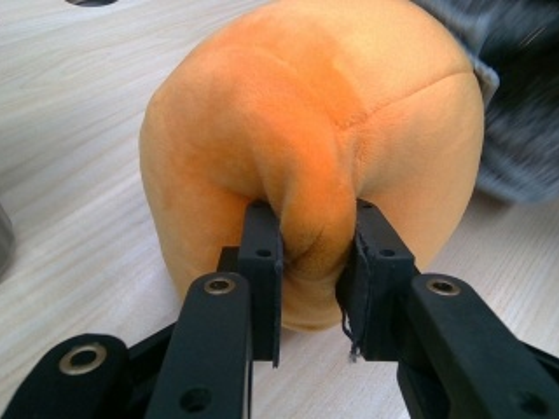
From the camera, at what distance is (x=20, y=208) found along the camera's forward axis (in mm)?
186

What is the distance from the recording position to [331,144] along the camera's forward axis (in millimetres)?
84

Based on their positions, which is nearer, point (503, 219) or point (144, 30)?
point (503, 219)

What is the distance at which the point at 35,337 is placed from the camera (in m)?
0.15

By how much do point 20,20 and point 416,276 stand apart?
337 millimetres

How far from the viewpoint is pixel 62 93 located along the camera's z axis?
237 mm

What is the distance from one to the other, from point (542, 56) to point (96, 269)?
206 millimetres

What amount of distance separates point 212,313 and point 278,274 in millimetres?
18

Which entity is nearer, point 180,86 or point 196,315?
point 196,315

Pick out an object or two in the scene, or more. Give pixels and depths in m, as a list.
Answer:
- grey cloth (552, 131): 0.165 m
- orange plush (317, 112): 0.085 m

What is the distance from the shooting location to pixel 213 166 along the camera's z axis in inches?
3.80

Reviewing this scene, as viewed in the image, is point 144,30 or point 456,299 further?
point 144,30

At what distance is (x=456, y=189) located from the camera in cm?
11.4

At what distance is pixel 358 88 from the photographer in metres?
0.09

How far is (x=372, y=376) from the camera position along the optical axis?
0.16m

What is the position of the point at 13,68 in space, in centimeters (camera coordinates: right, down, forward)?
(-17.5, -9.2, 24.6)

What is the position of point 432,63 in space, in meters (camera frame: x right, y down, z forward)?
(0.040, -0.038, 0.099)
